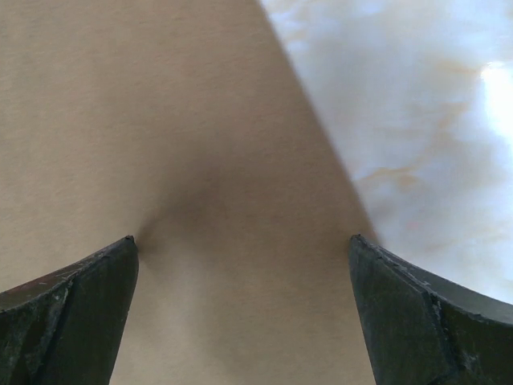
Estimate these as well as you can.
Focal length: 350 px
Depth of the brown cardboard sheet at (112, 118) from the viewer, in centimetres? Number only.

16.1

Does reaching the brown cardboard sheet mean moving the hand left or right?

left

